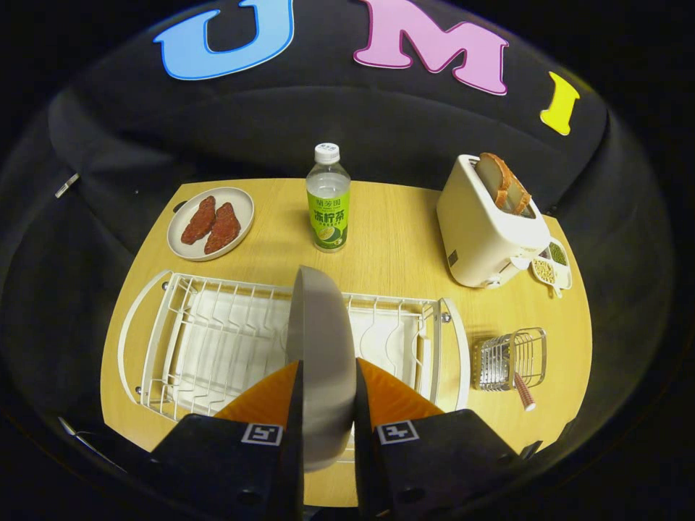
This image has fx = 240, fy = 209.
> From where this photo was taken, how far away is the point at (404, 347)?
32.1 cm from the camera.
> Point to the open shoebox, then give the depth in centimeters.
I can't tell, because I don't see any open shoebox.
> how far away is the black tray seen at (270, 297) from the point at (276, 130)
I can't answer that: there isn't a black tray in the photo.
> Okay, how far behind the point at (251, 244) does the point at (434, 162) sit?
About 9.5 cm.
> Point to a wooden table, then give the depth in centimeters.
(396, 239), 44.0 cm
> Distance between the dish seen at (211, 223) and the point at (506, 305) please
That's roughly 60.3 cm.
> Is there a bottle in view? Return a boolean.
True
> Locate a toaster and estimate the distance from the camera (centimeters).
(486, 228), 27.7 cm
